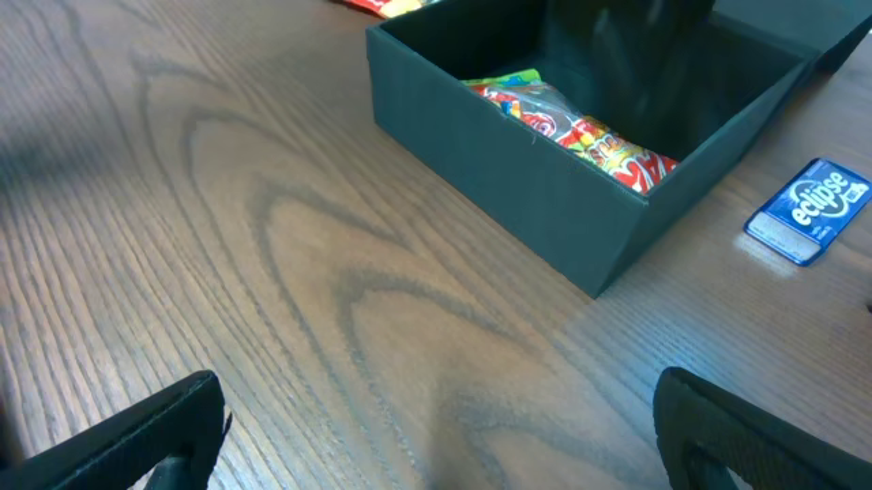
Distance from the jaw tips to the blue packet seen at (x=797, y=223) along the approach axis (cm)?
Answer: around 16.6 cm
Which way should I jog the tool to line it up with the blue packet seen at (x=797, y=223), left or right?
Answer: right
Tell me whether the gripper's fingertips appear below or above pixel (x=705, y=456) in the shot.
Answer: above
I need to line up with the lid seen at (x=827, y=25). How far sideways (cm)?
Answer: right: 24.9 cm
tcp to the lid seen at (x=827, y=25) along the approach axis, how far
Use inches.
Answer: around 9.5 in
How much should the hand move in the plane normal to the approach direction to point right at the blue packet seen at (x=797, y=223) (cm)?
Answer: right: 21.2 cm, down: 2.5 cm
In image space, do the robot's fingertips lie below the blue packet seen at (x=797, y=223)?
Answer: yes
